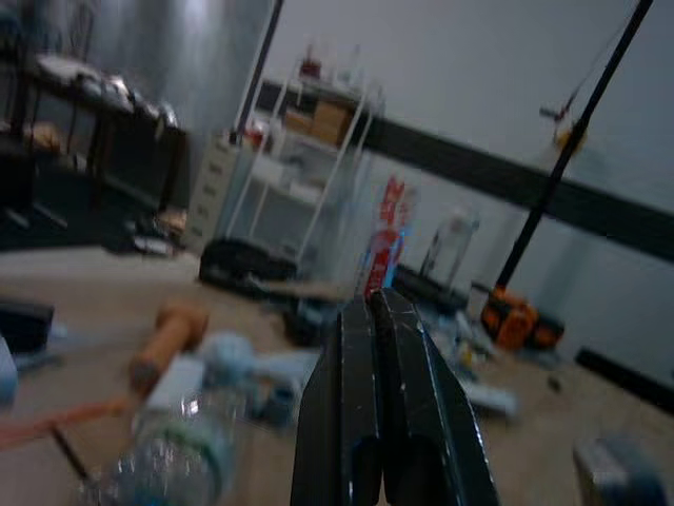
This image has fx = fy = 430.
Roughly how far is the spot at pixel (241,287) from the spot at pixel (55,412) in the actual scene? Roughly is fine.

Roughly 14 in in a straight line.

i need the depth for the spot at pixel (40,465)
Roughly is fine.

Looks like 11 in.

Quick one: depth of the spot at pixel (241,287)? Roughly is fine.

That's 25 in.

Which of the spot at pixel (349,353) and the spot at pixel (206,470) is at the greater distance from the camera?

Probably the spot at pixel (206,470).

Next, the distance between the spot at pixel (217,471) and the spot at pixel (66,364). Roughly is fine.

About 8 in apart.

